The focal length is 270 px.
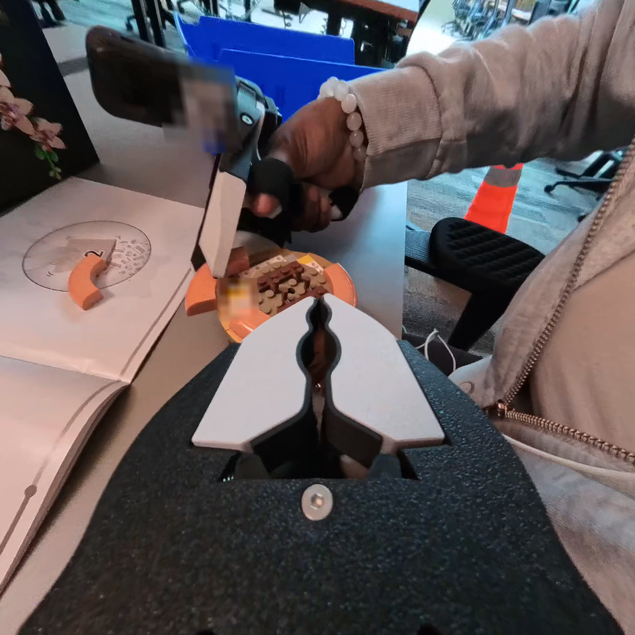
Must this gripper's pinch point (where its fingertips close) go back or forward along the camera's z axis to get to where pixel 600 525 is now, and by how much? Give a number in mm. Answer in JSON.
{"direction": "back", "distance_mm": 41}

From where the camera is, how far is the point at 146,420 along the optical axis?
0.163 metres

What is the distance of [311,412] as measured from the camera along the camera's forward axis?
3.06 inches

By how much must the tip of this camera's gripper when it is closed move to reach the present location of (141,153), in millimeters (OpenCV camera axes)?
(-220, -195, 188)

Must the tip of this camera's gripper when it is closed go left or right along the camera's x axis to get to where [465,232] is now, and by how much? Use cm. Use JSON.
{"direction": "right", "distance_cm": 20.6}

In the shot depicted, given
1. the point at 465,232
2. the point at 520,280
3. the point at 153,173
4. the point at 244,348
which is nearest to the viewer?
the point at 244,348

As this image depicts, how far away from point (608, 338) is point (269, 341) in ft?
0.464

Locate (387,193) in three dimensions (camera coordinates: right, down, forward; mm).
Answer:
(100, -177, 381)

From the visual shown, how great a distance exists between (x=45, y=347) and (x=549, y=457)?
29.2 centimetres

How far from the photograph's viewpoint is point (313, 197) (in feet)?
0.672

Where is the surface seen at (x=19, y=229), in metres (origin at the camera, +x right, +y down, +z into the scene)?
(-0.258, -0.076, 0.230)

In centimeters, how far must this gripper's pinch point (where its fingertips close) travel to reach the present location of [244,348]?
6.0

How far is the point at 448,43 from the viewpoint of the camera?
4.410m

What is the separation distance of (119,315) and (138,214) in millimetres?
128

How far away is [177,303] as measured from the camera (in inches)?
8.47

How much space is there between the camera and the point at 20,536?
0.121 m

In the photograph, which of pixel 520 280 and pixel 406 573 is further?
pixel 520 280

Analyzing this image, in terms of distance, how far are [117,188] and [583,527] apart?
0.428 m

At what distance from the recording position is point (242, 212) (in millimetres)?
183

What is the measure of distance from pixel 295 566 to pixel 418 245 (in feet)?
1.281

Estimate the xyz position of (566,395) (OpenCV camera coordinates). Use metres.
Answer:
(0.114, 0.036, 0.122)

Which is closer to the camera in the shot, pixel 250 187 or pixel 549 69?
pixel 250 187

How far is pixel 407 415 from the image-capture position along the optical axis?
0.228 ft

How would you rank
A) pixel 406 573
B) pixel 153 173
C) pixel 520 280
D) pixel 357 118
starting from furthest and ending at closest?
pixel 520 280
pixel 153 173
pixel 357 118
pixel 406 573

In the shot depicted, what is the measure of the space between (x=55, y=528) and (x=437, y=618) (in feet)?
0.591

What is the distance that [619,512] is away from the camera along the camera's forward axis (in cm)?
10.1

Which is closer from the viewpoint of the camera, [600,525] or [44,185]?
[600,525]
